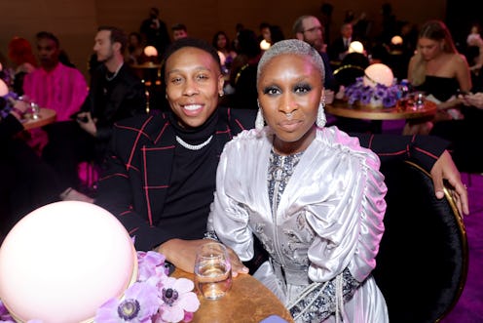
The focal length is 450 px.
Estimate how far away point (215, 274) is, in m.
1.437
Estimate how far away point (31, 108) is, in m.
4.426
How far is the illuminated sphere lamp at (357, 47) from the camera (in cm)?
657.8
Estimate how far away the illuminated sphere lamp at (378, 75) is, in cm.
449.2
